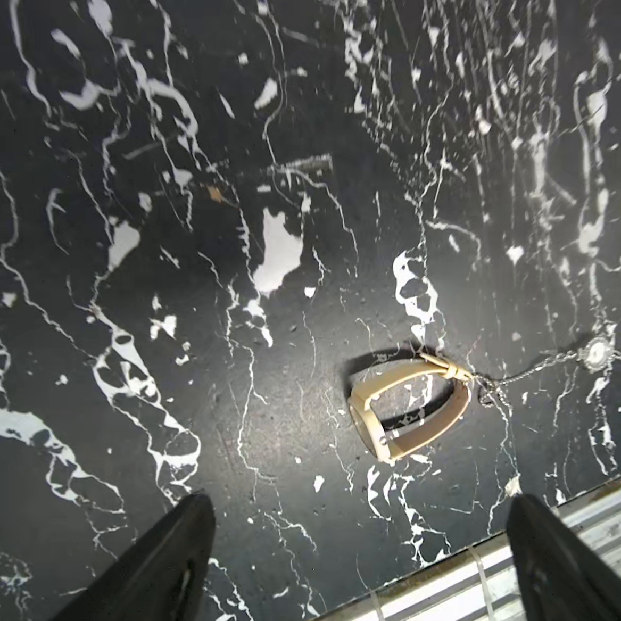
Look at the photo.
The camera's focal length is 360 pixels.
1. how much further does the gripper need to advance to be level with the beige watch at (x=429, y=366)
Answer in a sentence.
The remaining forward travel before the fingers are even with the beige watch at (x=429, y=366) is 11.6 cm.
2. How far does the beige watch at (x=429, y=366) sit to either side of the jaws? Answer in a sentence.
To be in line with the beige watch at (x=429, y=366), the fingertips should slide 4.0 cm right.
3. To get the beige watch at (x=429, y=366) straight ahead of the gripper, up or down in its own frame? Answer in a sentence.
For pointing at the beige watch at (x=429, y=366), the required vertical shift in the gripper's own frame is down.
